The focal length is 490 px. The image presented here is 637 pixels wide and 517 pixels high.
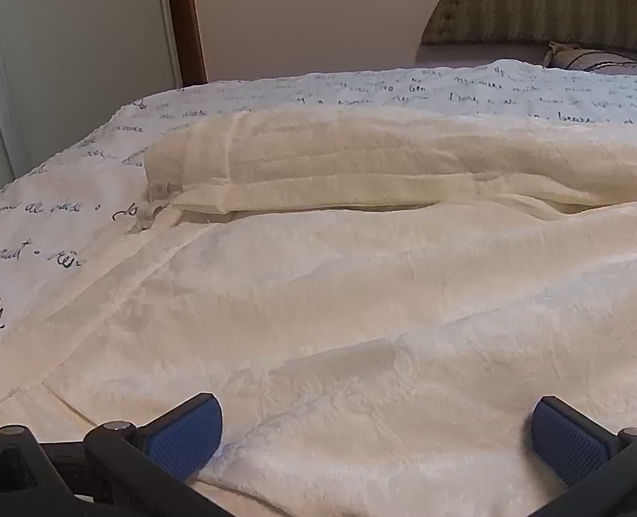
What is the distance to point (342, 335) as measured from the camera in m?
0.187

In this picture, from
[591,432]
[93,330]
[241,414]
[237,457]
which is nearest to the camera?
[591,432]

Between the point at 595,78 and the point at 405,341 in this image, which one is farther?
the point at 595,78

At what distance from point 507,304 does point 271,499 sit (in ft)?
0.383

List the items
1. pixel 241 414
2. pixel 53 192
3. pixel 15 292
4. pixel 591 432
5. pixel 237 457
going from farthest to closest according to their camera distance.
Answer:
pixel 53 192 → pixel 15 292 → pixel 241 414 → pixel 237 457 → pixel 591 432

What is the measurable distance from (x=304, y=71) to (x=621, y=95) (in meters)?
1.175

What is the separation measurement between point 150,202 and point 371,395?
242mm

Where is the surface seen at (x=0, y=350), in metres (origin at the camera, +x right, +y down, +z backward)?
(-0.149, 0.039, -0.187)

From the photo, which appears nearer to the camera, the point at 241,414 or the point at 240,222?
the point at 241,414

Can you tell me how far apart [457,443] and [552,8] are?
147.8 centimetres

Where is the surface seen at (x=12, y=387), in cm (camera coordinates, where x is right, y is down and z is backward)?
(-13.2, 5.1, -17.0)

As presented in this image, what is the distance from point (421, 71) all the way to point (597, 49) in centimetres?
93.9

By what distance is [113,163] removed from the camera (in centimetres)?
44.4

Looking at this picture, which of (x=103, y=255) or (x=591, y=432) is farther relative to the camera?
(x=103, y=255)

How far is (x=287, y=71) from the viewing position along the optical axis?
153.0 centimetres

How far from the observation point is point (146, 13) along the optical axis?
1.301 m

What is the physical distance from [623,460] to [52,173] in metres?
0.491

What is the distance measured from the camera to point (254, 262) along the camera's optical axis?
0.728 ft

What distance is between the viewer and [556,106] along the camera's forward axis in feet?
1.510

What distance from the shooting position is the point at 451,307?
188mm

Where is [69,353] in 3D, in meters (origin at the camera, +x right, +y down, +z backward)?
(-0.115, 0.041, -0.199)

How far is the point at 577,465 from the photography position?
9.9cm

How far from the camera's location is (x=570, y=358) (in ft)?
0.498
